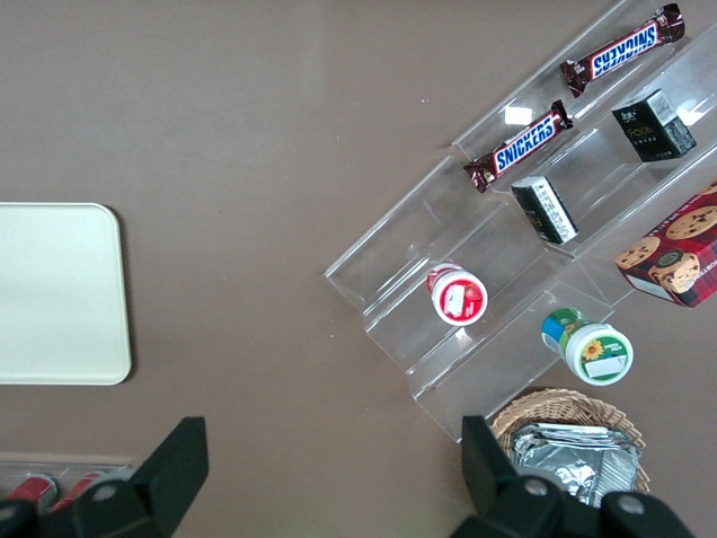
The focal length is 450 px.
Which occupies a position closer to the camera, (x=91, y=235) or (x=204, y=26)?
(x=204, y=26)

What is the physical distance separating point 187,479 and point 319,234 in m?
0.49

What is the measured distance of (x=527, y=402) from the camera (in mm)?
611

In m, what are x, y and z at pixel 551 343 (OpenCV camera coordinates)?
(0.186, 0.072, 0.429)

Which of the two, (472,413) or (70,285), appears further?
(70,285)

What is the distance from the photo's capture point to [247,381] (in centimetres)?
64.8

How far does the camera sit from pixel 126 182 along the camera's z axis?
604 millimetres

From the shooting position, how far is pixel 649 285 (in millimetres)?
422

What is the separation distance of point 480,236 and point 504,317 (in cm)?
13.1

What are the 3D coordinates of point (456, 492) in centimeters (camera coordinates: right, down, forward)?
(14.6, 33.4, 67.2)

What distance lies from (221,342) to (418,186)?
13.79 inches

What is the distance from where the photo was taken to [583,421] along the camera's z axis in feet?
1.99

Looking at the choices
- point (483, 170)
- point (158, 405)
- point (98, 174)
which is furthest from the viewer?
point (158, 405)

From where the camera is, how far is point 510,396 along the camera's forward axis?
52.8 centimetres

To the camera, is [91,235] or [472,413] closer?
[472,413]

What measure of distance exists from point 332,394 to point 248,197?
0.986ft

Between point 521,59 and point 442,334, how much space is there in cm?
36.6

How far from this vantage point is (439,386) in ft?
1.76

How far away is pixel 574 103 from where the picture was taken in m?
0.55

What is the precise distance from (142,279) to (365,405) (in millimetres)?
361

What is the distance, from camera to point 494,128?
1.884 feet

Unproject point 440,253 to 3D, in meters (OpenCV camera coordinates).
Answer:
(0.110, -0.021, 0.601)

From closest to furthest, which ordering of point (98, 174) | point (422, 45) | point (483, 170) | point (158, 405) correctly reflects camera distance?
point (483, 170) → point (422, 45) → point (98, 174) → point (158, 405)
